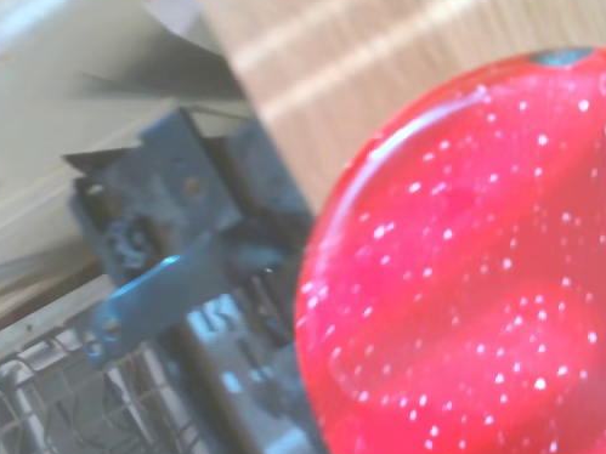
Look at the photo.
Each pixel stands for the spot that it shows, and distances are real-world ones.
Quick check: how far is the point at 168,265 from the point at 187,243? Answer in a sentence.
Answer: Between the point at 168,265 and the point at 187,243, the distance is 1.1 inches.
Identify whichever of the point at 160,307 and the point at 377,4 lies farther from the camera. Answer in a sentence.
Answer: Between the point at 160,307 and the point at 377,4, the one lying at greater depth is the point at 160,307.
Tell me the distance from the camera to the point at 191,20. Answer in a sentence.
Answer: Judging by eye, the point at 191,20 is 9.6 inches from the camera.
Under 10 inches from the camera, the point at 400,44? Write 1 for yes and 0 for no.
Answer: 1
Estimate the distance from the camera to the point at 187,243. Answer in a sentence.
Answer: The distance between the lens and the point at 187,243 is 11.3 inches.
